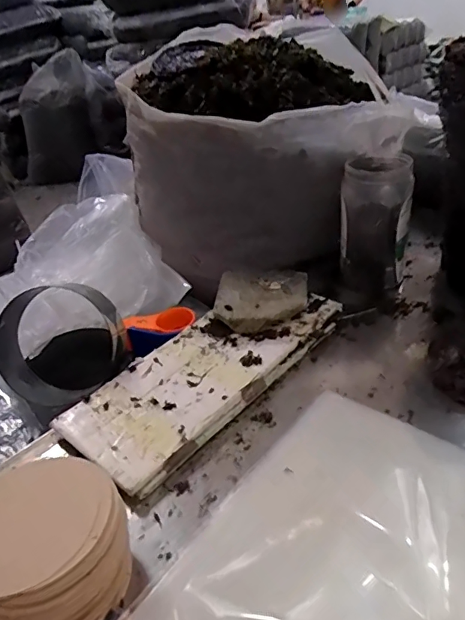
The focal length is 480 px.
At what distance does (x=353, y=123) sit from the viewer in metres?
0.846

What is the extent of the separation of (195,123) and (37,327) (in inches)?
18.23

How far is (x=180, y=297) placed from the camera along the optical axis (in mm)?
1068

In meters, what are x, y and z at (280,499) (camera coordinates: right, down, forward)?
(0.054, 0.211, 0.535)

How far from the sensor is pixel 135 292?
104.6 centimetres

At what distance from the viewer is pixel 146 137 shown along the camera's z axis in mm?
953

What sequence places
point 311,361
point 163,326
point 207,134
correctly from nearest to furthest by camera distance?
1. point 311,361
2. point 207,134
3. point 163,326

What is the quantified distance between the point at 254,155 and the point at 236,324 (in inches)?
12.99

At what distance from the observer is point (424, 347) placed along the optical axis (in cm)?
73.8

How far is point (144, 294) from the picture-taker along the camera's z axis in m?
1.049

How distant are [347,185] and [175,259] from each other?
1.455 ft

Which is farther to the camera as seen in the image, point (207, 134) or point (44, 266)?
point (44, 266)

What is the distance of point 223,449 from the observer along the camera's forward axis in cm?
62.1

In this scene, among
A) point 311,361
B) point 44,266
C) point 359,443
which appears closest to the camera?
point 359,443

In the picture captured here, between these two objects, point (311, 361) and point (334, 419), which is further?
point (311, 361)

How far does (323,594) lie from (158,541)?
0.586 feet

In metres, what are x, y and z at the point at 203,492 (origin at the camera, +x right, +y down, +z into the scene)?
(-0.034, 0.214, 0.564)

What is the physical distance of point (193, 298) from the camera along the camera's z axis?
1.107 metres

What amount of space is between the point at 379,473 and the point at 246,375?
0.748ft

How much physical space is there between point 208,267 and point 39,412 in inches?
18.72

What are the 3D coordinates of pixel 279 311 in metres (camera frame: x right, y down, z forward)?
(0.076, 0.002, 0.778)

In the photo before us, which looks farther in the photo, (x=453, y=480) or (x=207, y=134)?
(x=207, y=134)

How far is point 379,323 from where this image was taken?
806 millimetres
